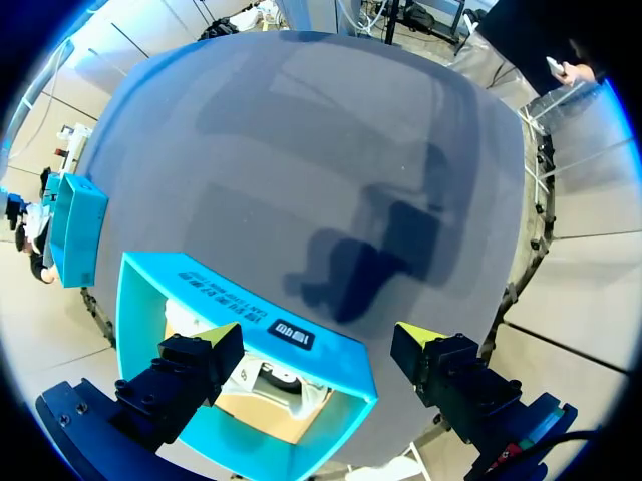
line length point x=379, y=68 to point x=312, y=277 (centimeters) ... 45
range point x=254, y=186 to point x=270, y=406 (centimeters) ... 41
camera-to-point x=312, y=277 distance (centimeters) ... 32
